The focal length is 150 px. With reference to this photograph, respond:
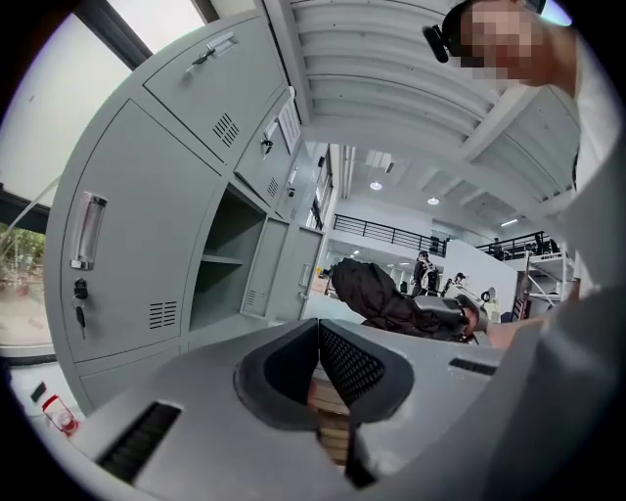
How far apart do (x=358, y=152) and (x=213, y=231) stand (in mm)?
5384

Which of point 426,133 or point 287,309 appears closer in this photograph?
point 287,309

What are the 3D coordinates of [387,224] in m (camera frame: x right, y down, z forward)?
(3.381, -1.124, 6.358)

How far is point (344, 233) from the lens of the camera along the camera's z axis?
659.6 cm

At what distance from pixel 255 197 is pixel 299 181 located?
0.407 m

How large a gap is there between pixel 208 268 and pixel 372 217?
6.845 m

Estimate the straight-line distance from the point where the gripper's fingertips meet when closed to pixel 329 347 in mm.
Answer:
24

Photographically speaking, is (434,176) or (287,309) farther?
(434,176)

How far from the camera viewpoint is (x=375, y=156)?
14.253 ft

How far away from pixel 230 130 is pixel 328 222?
241.96 inches

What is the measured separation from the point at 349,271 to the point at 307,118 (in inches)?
72.76

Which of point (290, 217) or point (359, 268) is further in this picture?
point (290, 217)

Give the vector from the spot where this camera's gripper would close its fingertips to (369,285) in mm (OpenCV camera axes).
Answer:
(72, 0, 96)

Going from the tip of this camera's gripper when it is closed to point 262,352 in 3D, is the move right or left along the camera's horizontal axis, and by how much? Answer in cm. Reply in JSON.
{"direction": "left", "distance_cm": 3.3}

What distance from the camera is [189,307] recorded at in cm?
29.0

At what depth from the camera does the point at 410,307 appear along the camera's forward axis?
162 mm

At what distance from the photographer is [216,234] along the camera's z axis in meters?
0.624

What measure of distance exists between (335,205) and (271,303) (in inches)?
247.73

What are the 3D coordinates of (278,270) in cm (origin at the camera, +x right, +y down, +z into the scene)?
(-14.5, 8.7, 57.6)

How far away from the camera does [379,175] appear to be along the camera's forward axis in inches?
204.48

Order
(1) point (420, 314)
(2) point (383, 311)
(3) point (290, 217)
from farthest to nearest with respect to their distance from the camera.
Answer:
(3) point (290, 217) → (2) point (383, 311) → (1) point (420, 314)

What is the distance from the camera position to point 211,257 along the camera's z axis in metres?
0.397

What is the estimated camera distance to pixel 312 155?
6.828 ft

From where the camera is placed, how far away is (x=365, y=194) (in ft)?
20.973

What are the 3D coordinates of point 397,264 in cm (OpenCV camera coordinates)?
(387.7, 74.0, 634.4)

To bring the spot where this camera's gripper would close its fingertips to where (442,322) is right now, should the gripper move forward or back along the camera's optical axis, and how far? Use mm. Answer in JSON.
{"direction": "forward", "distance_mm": 29}

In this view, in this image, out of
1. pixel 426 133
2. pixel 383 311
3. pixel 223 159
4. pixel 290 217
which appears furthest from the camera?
pixel 426 133
